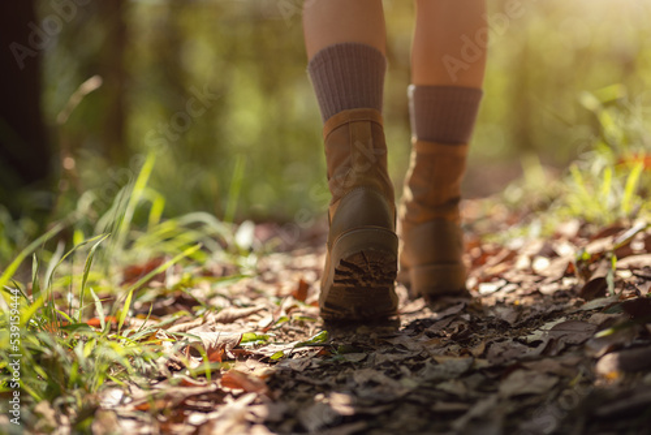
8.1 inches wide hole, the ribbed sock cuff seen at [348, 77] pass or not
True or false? true
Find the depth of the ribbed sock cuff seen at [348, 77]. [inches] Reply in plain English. Looking through the camera, the ribbed sock cuff seen at [348, 77] is about 35.5 inches away.
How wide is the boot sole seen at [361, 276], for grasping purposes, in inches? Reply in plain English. The boot sole seen at [361, 276] is roughly 3.3 inches across.
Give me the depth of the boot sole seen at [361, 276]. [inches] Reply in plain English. Measured from the camera, the boot sole seen at [361, 276] is 34.6 inches away.
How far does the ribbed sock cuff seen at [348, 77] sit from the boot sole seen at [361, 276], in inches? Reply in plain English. Measured point to point, the boot sole seen at [361, 276] and the ribbed sock cuff seen at [348, 77] are 9.5 inches apart.
